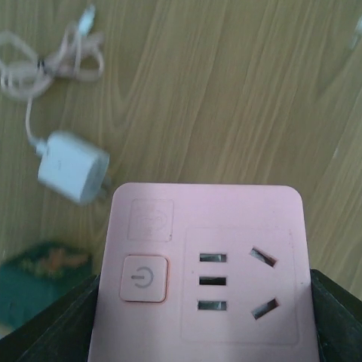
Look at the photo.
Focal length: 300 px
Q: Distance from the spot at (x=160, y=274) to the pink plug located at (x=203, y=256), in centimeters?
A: around 1.2 centimeters
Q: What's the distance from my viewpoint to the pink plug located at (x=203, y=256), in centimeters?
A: around 8.2 centimeters
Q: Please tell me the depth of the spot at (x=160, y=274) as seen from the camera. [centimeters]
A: around 8.0 centimeters
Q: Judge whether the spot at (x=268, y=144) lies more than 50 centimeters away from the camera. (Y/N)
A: N
